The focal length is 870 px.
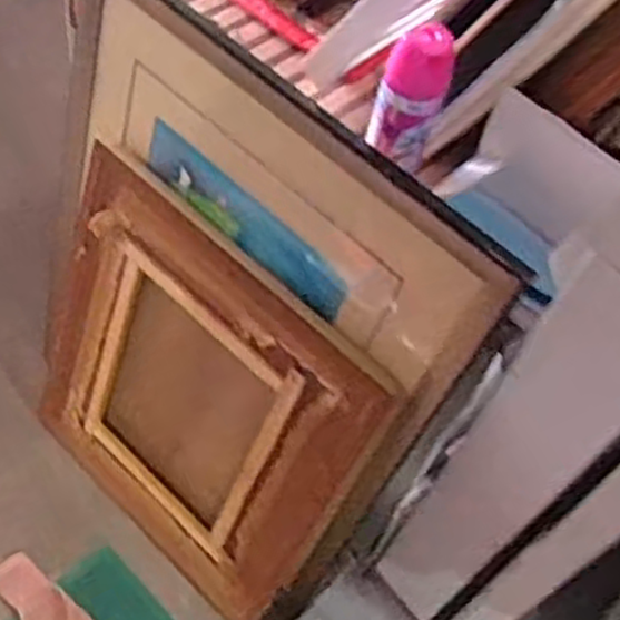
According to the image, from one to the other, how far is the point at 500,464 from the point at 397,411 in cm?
14.6

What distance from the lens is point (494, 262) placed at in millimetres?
880

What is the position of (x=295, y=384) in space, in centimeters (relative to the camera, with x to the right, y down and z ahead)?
(-1.9, 9.5, 112.0)

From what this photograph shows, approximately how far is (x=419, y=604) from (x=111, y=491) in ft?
1.77

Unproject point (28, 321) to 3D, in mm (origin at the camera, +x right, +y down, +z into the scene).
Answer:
(-542, 22, 1647)

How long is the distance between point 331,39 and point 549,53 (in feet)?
0.92

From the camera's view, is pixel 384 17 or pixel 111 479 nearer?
pixel 384 17

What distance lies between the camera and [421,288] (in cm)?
96.7

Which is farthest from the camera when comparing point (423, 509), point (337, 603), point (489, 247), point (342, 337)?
point (337, 603)

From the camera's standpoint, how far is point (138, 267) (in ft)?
4.04

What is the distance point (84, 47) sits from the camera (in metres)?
1.17

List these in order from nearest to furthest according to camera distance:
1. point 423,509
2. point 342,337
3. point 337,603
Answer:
point 342,337 → point 423,509 → point 337,603

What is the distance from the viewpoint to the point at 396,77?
86.8 centimetres

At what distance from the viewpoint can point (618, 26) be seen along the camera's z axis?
804 mm

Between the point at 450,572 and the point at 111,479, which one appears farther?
the point at 111,479

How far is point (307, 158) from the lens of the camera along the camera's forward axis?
1000mm

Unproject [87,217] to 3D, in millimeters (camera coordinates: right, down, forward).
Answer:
(-323, -134, 1245)

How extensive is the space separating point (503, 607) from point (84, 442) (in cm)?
72.9

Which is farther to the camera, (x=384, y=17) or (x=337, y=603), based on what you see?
(x=337, y=603)

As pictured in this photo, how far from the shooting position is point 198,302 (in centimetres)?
117.5

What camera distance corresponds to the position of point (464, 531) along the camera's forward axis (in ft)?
3.95

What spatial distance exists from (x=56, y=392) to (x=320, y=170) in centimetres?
75.4

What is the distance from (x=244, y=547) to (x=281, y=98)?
0.72 meters
